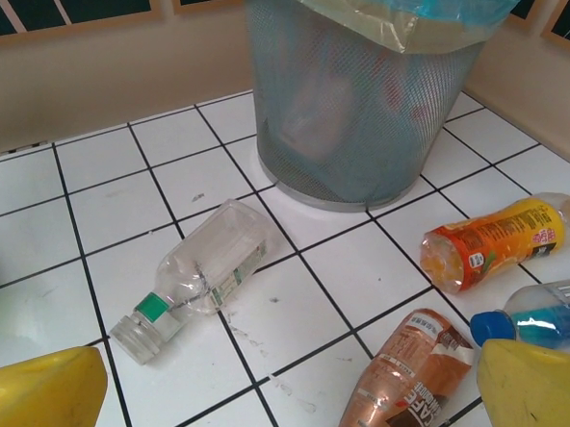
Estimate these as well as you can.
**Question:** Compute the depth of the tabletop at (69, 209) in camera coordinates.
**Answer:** About 42.9 cm from the camera.

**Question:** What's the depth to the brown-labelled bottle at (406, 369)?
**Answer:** About 26.8 cm.

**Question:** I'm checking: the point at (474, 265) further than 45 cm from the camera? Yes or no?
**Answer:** no

